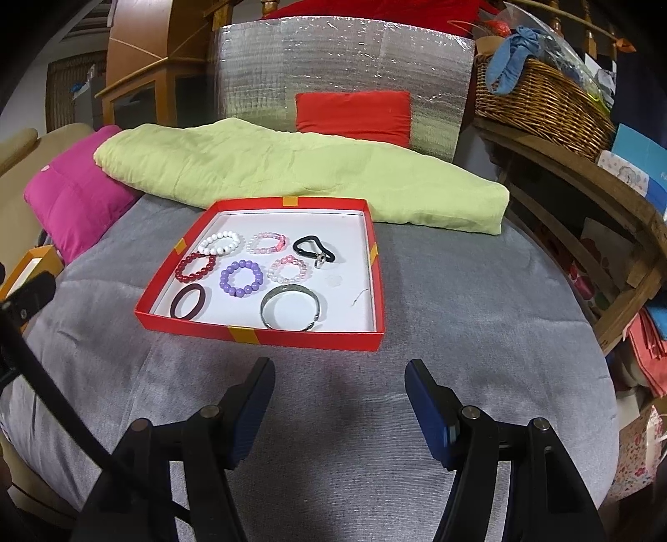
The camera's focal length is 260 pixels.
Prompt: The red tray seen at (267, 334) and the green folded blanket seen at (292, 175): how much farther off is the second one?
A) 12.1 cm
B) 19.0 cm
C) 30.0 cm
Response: B

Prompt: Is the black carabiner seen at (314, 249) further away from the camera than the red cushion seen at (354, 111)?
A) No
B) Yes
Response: A

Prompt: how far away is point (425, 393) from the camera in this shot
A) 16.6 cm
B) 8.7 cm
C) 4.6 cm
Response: B

